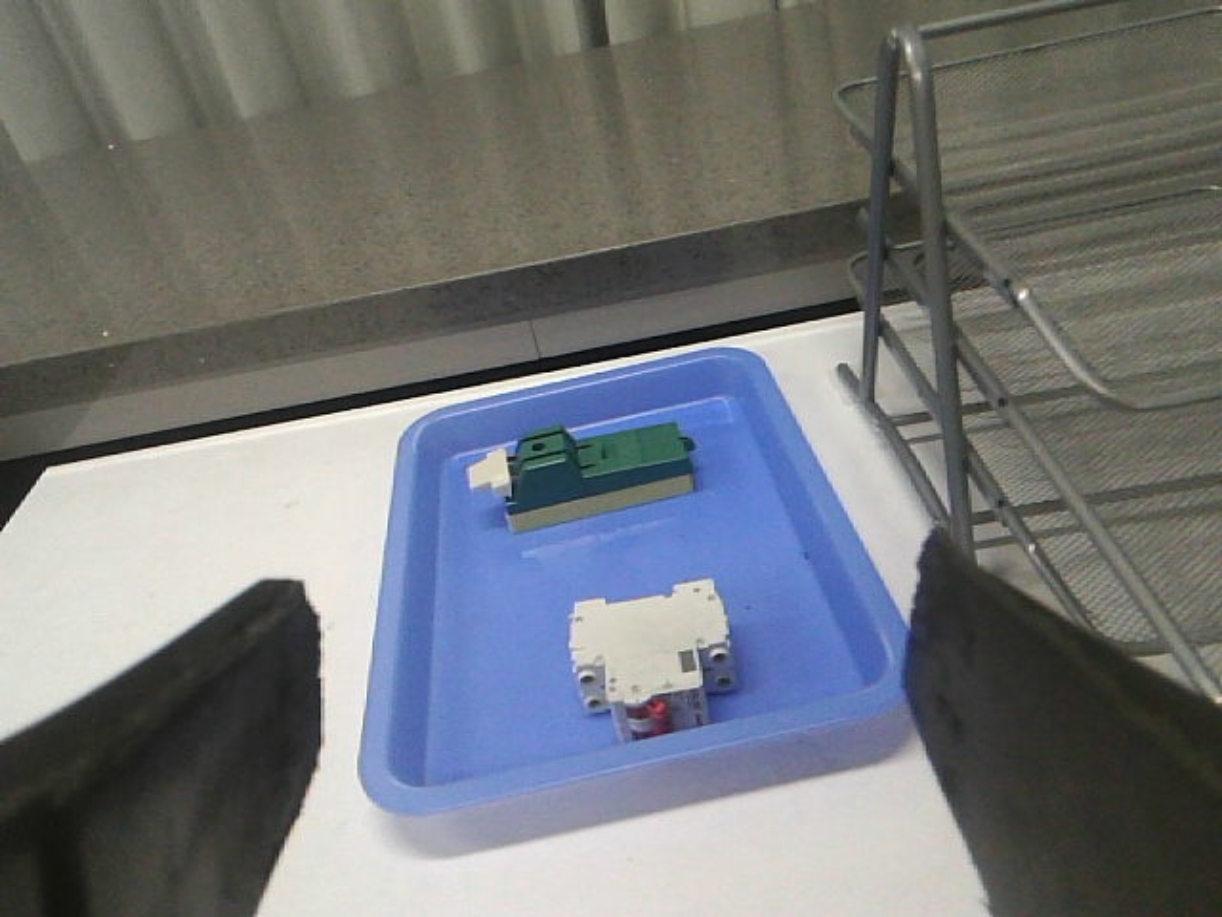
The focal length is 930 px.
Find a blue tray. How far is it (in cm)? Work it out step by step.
Location: (478, 721)
Edges: (379, 604), (861, 547)
Size in pixels = √((861 − 379)² + (604 − 547)²) = 485 px
Real size ≈ 26.0 cm
Distance = focal length × real size ÷ size in pixels = 930 × 26.0 ÷ 485 = 49.9 cm
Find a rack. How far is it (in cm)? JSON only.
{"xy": [1045, 314], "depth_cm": 35.2}
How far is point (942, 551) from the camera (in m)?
0.107
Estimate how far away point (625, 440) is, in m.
0.593
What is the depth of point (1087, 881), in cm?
7.9
